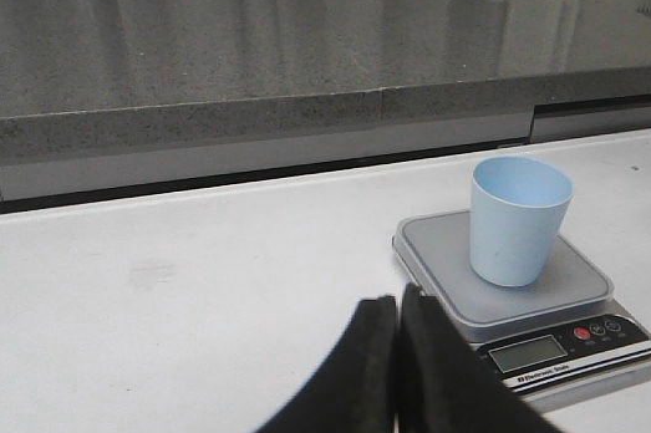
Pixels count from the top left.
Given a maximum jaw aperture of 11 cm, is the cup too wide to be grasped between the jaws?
No

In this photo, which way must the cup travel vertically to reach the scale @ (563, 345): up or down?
Down

